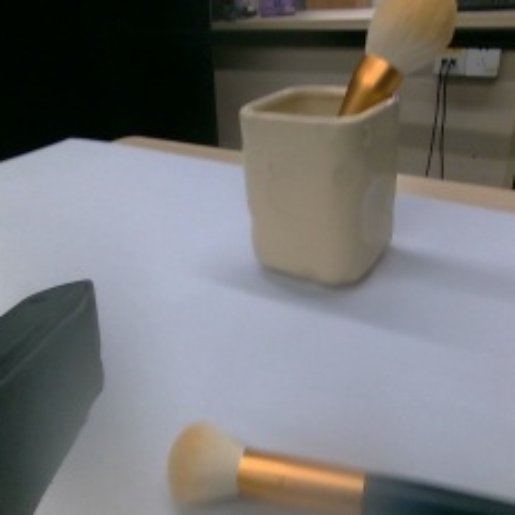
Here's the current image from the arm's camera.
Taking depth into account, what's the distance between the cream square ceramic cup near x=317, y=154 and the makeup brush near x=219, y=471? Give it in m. About 0.168 meters
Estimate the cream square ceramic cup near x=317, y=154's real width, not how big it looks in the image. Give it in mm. About 96 millimeters
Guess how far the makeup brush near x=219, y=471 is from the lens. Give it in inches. About 7.0 inches
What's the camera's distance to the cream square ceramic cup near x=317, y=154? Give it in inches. About 10.5 inches
